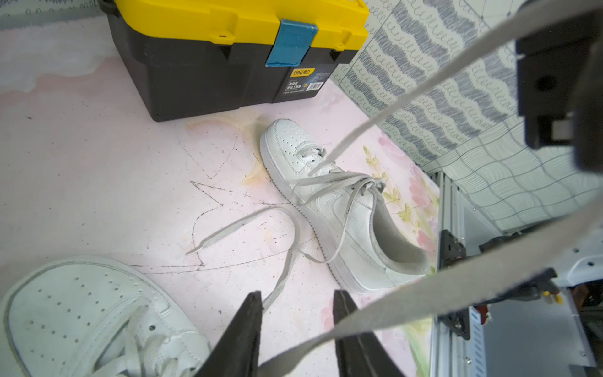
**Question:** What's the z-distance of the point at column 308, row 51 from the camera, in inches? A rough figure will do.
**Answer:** 12 in

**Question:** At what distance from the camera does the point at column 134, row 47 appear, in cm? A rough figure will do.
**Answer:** 19 cm

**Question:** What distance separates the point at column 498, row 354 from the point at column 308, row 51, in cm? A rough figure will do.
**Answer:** 62 cm

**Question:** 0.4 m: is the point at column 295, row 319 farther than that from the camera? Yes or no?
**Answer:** No

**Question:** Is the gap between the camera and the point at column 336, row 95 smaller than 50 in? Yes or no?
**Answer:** Yes

